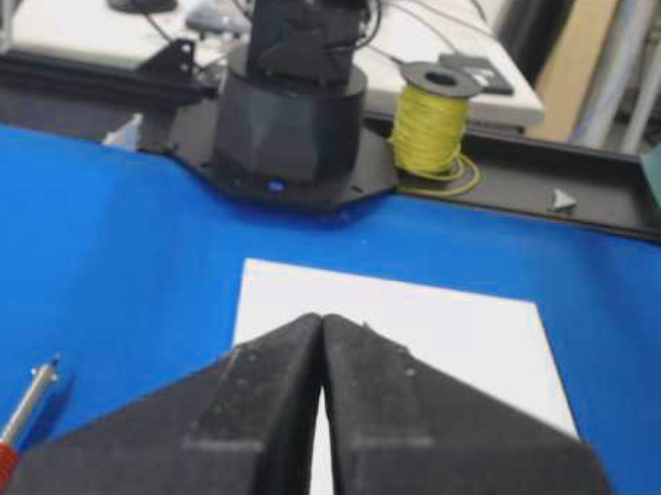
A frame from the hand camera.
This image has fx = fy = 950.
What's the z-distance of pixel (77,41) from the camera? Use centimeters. Depth: 119.4 centimeters.
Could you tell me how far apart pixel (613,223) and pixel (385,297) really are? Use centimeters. Approximately 29.7 centimeters.
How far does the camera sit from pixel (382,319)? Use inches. Roughly 26.9 inches from the viewpoint.
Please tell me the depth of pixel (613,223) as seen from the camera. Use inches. I'd say 35.1 inches.
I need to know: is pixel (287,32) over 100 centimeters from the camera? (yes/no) No
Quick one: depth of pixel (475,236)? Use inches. Somewhere near 32.5 inches.
